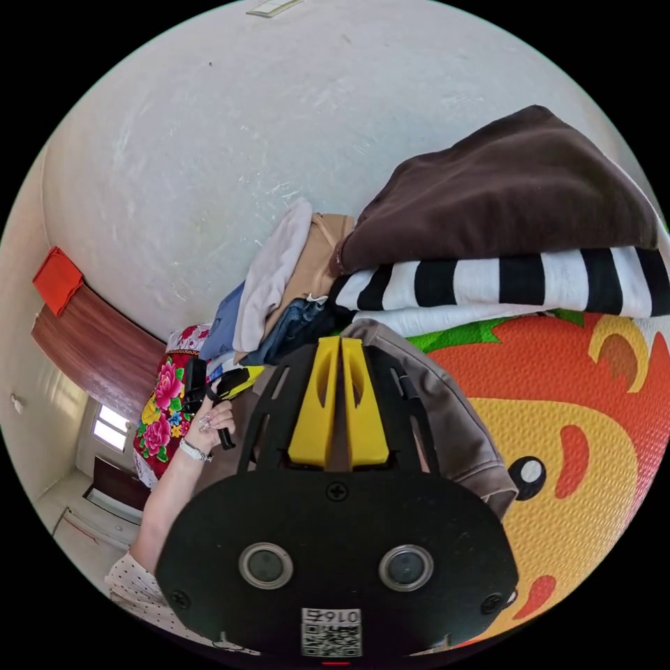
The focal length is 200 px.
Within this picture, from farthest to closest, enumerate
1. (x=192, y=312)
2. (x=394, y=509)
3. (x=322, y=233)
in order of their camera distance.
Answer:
(x=192, y=312), (x=322, y=233), (x=394, y=509)

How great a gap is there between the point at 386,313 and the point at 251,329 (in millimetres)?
284

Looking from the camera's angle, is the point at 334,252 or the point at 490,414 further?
the point at 334,252

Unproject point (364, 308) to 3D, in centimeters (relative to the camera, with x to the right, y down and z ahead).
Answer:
(3.4, -4.1, 24.2)

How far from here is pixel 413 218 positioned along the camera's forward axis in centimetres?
18.5

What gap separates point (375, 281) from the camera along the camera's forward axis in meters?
0.245

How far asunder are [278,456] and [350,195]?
630 millimetres

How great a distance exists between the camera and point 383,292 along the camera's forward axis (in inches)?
8.59

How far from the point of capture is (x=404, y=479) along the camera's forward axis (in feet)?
0.153

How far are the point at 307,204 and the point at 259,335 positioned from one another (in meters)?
0.380

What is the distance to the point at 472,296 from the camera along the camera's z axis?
147mm

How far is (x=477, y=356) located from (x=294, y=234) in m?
0.425

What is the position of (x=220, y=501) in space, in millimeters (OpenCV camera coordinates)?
(-33, 45, 39)

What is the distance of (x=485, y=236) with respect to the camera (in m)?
0.127

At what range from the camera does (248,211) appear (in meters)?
0.548

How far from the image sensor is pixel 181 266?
0.752 m

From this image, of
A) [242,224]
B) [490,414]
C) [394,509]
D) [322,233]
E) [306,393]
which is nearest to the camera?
[394,509]

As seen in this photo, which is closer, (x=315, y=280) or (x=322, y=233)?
(x=315, y=280)

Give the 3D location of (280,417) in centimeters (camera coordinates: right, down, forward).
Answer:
(-2.2, 2.9, 7.1)

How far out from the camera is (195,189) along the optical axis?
45.4cm

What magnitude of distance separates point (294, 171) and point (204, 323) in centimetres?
105.4

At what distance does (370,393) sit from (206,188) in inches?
31.49

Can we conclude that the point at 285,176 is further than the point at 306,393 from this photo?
Yes
